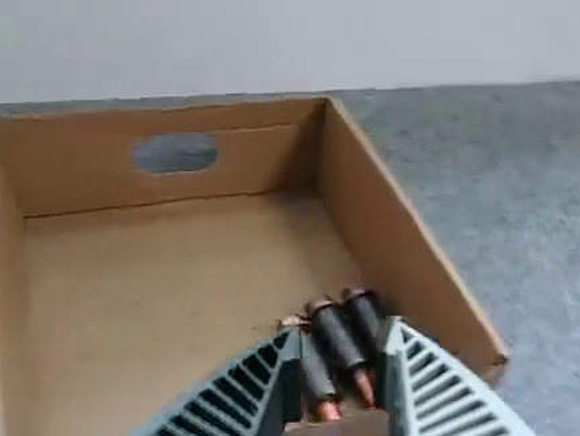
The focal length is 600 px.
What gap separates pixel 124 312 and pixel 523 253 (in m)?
0.24

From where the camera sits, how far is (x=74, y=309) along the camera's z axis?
0.993ft

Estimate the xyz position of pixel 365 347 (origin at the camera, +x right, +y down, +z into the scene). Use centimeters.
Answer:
(3.7, 6.3, 28.8)

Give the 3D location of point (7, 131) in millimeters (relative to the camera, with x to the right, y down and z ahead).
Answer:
(-136, -41, 305)

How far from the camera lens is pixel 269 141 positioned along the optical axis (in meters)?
0.36

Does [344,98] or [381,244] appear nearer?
[381,244]

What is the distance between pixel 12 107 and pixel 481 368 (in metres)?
0.35

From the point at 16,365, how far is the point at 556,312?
10.82 inches

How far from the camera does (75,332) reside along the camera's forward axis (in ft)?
0.96

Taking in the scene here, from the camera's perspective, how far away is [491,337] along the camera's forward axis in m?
0.24

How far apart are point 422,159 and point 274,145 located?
12.9 cm

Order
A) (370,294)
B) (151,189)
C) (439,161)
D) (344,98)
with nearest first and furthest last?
(370,294) → (151,189) → (439,161) → (344,98)

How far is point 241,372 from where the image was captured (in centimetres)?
11.2

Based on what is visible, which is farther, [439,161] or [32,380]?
[439,161]

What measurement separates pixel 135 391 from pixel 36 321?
0.204 ft

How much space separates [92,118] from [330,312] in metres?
0.15

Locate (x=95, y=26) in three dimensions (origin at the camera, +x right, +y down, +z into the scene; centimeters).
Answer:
(-12.6, -12.4, 41.1)

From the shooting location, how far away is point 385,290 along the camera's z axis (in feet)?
1.04

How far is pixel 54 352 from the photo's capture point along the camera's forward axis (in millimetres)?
283

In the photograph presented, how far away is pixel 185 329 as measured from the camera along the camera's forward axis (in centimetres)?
30.1

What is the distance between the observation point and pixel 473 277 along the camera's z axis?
0.35m

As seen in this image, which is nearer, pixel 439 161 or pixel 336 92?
pixel 439 161

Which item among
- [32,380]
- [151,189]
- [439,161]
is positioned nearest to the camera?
[32,380]
